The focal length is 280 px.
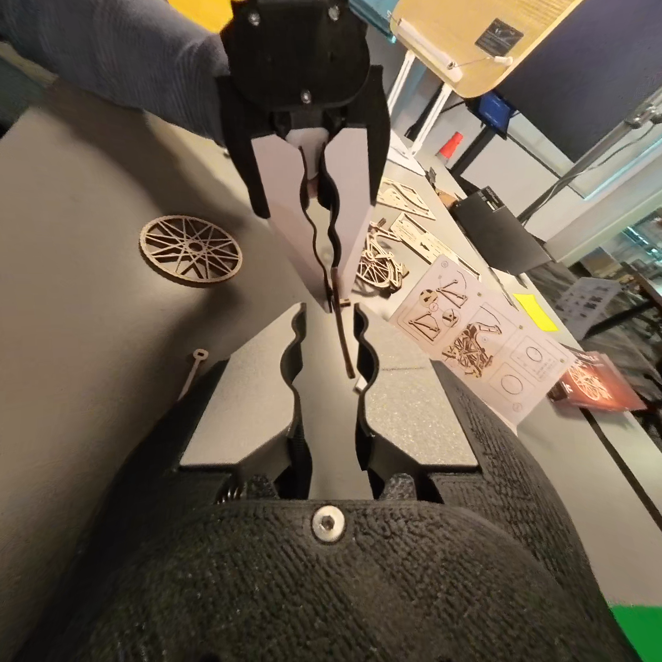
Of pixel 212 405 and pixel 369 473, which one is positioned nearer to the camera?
pixel 212 405

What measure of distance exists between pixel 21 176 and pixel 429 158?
88.1 centimetres

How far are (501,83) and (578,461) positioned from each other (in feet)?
6.055

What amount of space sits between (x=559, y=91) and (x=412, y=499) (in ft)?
7.304

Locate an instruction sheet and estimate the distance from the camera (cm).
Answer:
(480, 337), 26.7 cm

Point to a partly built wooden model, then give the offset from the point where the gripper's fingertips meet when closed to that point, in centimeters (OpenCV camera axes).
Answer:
[380, 264], offset (5.3, -5.7, 14.4)

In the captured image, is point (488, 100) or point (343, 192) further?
point (488, 100)

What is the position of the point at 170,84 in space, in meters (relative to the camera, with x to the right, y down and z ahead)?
(-0.114, -0.175, 0.198)

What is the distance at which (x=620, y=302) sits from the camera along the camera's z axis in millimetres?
4771

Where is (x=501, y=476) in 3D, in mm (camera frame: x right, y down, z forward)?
(37, 32, 61)

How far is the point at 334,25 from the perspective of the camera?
141 mm

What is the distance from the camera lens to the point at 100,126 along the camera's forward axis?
9.02 inches

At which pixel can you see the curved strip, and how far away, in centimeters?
[342, 340], 16.7 centimeters

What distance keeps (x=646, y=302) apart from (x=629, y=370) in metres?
1.714

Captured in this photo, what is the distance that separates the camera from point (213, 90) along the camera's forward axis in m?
0.187

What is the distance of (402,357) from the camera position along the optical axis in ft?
0.317

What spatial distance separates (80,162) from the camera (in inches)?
7.81

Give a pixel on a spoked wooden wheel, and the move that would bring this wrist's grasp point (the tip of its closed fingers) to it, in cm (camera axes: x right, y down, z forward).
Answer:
(189, 247), offset (-10.3, -4.8, 4.9)

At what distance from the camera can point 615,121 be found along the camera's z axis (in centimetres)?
160.9

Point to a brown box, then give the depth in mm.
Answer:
(598, 387), 384 mm

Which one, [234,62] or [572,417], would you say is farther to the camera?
[572,417]

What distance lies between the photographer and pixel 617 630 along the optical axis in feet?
0.137
